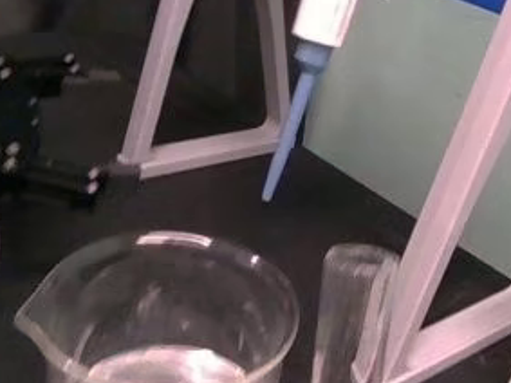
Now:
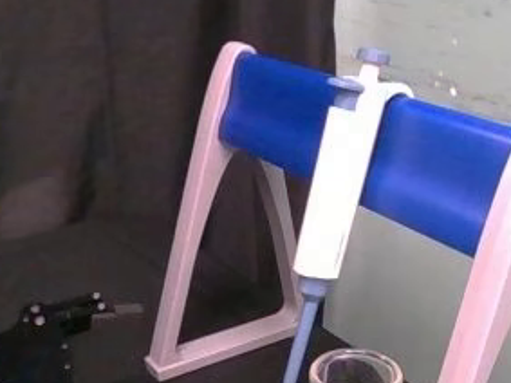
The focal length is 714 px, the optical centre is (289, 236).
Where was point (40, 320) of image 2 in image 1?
[5, 73]
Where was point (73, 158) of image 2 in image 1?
out of view
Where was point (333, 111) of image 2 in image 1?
out of view
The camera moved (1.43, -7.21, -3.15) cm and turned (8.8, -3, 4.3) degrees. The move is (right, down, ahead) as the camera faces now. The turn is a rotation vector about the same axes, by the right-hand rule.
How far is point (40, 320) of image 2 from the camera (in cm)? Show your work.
In image 1: (5, 73)
Lens distortion: small
With the camera's turn undone = (5, 73) rotated by (-8.8, 3, -4.3) degrees = (46, 207)
Parallax in y = 207 − 320 = -113 px
Pixels from centre = 207 − 236 = -29 px
Depth = (focal length × move down − pixels from centre × move ahead) ÷ parallax = (714 × (-7.21) − (-29) × (-3.15)) ÷ (-113) = (-5147.94 − 91.35) ÷ (-113) = -5239.29 ÷ (-113) = 46.4 cm
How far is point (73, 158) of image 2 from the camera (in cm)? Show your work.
In image 1: out of view, so can't triangulate
Depth ≈ 86.6 cm
